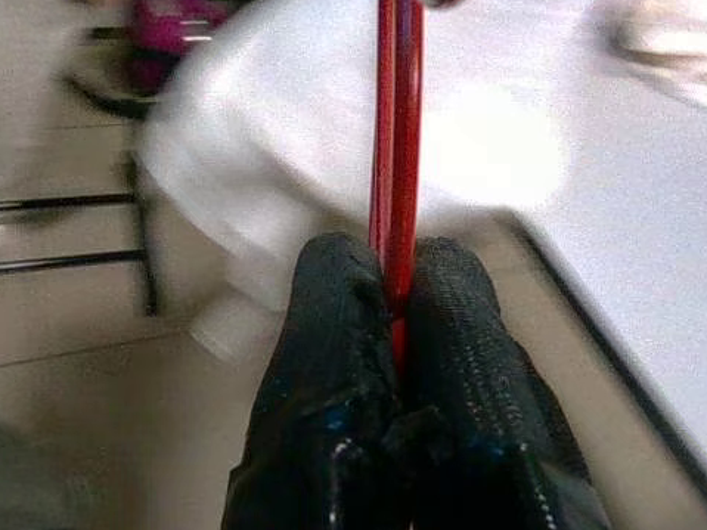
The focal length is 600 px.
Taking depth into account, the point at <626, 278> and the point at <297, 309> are 278 millimetres apart.
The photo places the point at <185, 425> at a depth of 884 millimetres.
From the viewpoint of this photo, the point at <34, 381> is 870 millimetres away.
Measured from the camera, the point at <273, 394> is 63 millimetres away.
